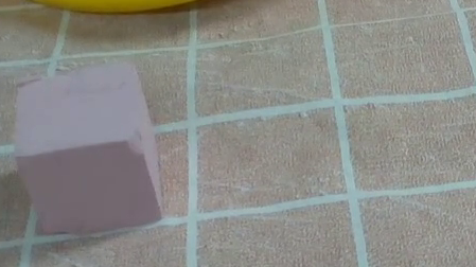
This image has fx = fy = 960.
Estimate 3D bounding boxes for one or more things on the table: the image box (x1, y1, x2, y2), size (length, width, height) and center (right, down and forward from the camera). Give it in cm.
- pink cube: [15, 63, 161, 234], [3.7, 3.3, 3.5], [-4.1, 0.6, 28.8] cm

